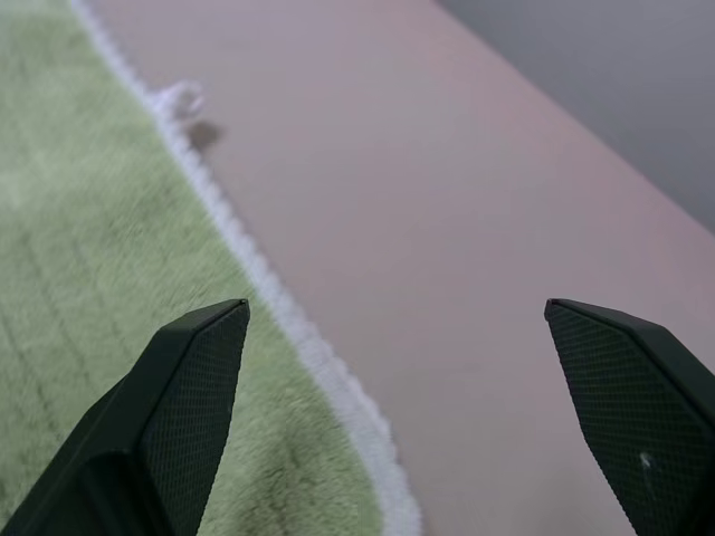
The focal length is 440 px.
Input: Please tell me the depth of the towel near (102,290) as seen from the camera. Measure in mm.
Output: Somewhere near 145 mm.
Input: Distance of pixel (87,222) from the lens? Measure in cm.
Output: Depth: 15.8 cm.
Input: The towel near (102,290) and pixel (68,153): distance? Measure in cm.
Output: Straight line: 7.0 cm.
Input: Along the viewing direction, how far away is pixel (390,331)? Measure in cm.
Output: The camera is 17.9 cm from pixel (390,331).
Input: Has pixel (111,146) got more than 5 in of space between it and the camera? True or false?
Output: True.
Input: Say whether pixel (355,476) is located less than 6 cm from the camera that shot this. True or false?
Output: False.
